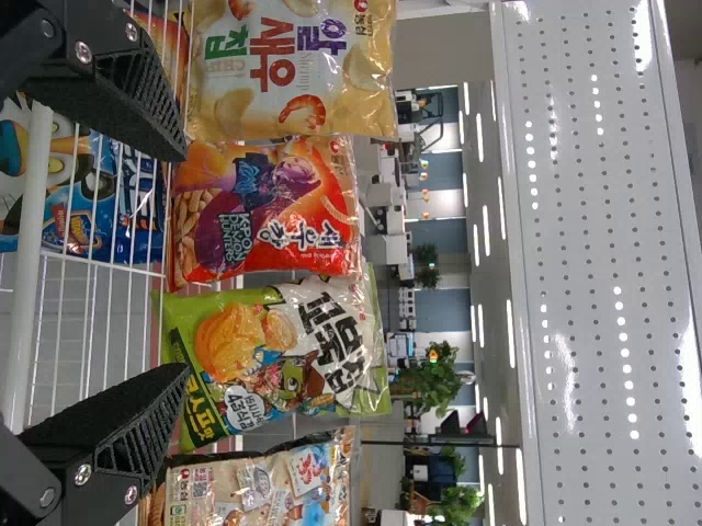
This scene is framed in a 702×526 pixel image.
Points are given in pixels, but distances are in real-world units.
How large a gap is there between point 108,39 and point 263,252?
335 mm

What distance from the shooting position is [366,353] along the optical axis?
1.570ft

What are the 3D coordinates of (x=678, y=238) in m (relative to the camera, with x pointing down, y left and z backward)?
(-0.023, -0.336, -0.446)

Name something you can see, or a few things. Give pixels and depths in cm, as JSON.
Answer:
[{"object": "orange-red", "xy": [269, 208], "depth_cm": 43.1}]

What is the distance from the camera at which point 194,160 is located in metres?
0.430

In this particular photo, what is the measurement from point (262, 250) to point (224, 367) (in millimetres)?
121

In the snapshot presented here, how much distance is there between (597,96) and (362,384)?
0.416m

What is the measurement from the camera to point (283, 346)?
44.3 cm

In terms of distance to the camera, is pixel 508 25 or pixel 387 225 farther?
pixel 387 225

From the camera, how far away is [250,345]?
1.418 feet

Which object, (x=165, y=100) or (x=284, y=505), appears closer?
(x=165, y=100)

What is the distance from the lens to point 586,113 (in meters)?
0.481

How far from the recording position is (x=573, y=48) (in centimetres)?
49.7

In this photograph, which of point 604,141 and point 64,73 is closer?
point 64,73

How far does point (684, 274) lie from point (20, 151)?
686mm

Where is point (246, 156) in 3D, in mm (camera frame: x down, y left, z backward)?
(-106, 111, -439)

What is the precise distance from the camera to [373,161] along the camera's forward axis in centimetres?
647.8

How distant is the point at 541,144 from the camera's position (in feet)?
1.587
